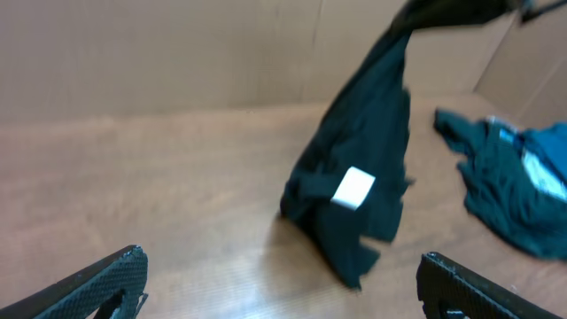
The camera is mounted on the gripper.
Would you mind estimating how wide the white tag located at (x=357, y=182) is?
35 mm
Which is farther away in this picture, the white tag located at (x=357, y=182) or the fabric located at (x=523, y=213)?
the fabric
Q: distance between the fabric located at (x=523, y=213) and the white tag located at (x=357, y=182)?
413 mm
